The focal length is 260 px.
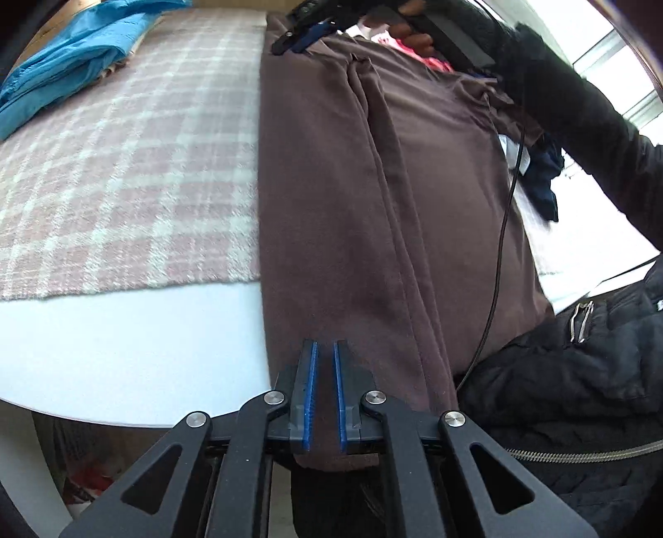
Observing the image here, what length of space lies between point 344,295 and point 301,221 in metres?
0.049

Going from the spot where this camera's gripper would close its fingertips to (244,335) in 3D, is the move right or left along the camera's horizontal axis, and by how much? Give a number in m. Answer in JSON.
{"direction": "left", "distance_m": 0.042}

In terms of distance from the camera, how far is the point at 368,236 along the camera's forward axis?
14.8cm

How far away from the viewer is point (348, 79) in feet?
0.655

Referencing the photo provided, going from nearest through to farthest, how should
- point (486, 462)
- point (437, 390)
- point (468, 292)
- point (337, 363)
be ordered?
point (486, 462)
point (337, 363)
point (437, 390)
point (468, 292)

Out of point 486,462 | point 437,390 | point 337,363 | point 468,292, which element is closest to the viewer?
point 486,462

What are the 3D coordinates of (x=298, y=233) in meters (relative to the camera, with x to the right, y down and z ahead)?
(-0.017, -0.026, 0.141)

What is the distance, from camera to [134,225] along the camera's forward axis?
0.376 ft

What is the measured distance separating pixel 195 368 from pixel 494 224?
0.306m

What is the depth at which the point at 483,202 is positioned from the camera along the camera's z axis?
246 millimetres

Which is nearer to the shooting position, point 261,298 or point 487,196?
point 261,298

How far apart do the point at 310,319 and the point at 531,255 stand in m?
0.319

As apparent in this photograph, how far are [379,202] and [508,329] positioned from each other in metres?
0.180

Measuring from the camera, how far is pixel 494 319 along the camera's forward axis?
19.6 cm

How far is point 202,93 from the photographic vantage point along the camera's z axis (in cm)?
16.1

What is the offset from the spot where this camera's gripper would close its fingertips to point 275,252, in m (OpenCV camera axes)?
(-0.028, -0.049, 0.005)

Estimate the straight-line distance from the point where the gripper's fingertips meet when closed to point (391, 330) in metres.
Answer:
0.036

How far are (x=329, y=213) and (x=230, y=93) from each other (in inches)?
6.13

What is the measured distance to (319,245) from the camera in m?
0.141

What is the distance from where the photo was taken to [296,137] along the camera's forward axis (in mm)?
159

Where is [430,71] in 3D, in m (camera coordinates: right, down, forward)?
(0.188, -0.385, 0.326)

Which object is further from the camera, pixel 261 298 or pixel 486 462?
pixel 261 298

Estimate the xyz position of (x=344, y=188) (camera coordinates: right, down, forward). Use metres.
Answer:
(0.010, -0.058, 0.154)

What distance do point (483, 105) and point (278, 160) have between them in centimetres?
38.6

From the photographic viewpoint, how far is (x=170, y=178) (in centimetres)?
13.1

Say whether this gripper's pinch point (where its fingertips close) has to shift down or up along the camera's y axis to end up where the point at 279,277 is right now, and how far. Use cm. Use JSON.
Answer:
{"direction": "up", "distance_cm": 3.6}

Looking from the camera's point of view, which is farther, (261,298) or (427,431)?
(261,298)
